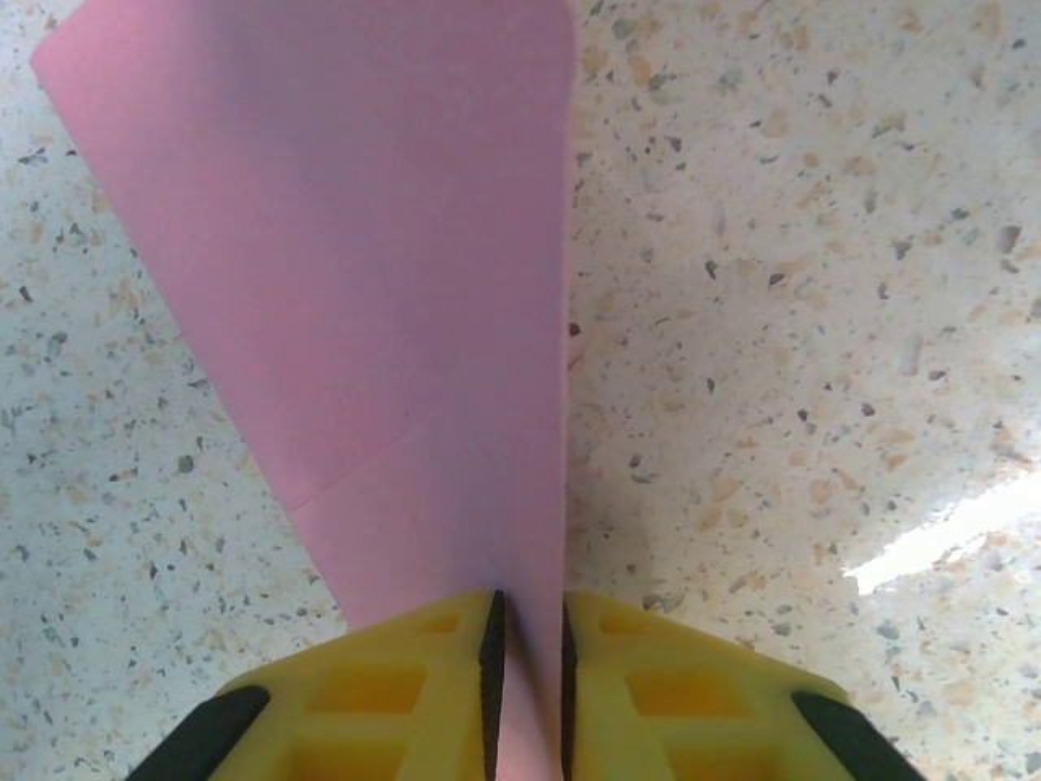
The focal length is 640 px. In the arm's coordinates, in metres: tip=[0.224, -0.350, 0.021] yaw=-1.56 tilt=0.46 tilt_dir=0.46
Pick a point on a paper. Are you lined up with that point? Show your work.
Paper: pixel (376, 277)
Spot straight below the gripper: (531, 618)
Gap right in the image ≈ -0.027 m
Gap up in the image ≈ 0.052 m
Image right, in the arm's axes = (cos(yaw), sin(yaw)) = (cos(-1.56), sin(-1.56)) = (0.011, -1.000)
Image up, in the arm's axes = (-sin(yaw), cos(yaw)) = (1.000, 0.011)
Move = gap right × image right + gap up × image up = -0.027 × (0.011, -1.000) + 0.052 × (1.000, 0.011) = (0.052, 0.028) m
Goal = tip + move = (0.224, -0.350) + (0.052, 0.028) = (0.276, -0.322) m
Distance to move = √(0.052² + 0.028²) = 0.059 m
Lined up (within 0.02 m)? 0.059 ≥ 0.02, so no
